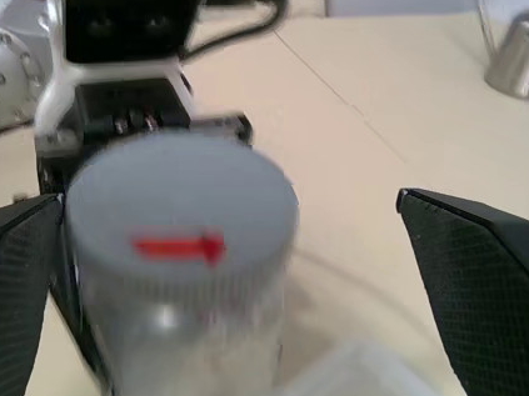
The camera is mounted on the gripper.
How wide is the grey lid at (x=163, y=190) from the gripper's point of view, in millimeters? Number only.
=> 44
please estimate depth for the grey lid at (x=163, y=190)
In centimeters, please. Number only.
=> 10.0
